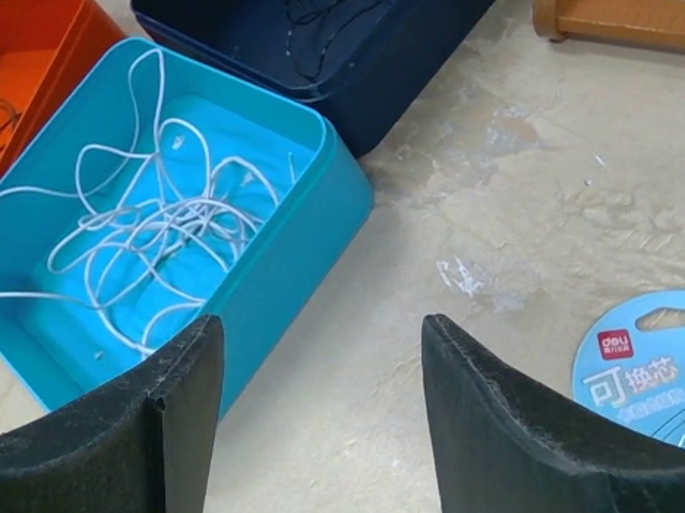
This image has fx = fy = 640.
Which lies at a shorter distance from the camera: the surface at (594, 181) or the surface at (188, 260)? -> The surface at (594, 181)
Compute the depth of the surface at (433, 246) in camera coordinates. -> ~12.1in
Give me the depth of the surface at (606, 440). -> ~3.0in
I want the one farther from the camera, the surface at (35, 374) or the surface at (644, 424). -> The surface at (35, 374)
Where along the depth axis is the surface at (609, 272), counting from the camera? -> ~10.7in
